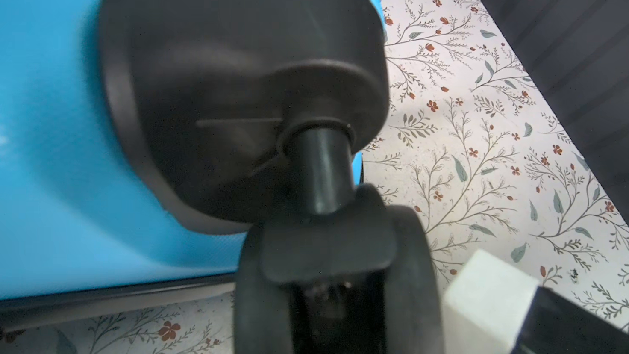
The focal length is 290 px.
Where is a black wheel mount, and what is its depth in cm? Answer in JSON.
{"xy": [219, 90], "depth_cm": 6.4}
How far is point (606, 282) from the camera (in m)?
0.344
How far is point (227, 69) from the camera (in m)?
0.062
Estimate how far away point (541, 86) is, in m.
0.525
